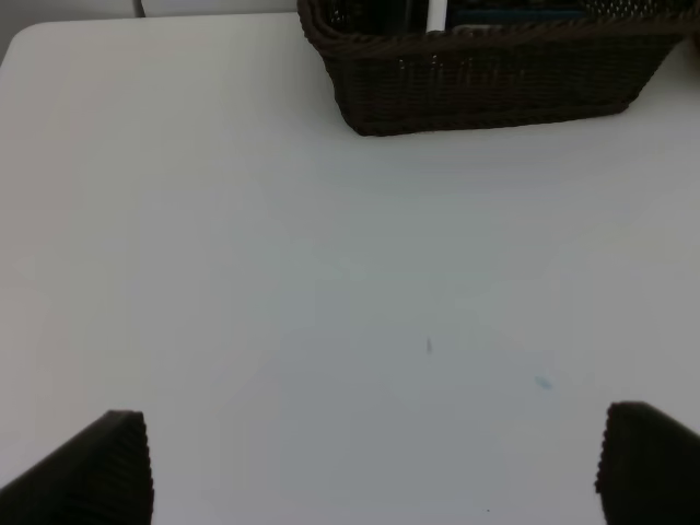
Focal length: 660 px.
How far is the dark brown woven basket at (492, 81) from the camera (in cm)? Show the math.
True size ~ 24.2 cm
Edges: (326, 67), (656, 67)
Size in pixels = 656 - 326 = 330 px
Distance from the camera = focal length * true size / size in pixels = 660 * 24.2 / 330 = 48.4 cm
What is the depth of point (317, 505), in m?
0.365
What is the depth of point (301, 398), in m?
0.402
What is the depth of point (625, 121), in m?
0.533
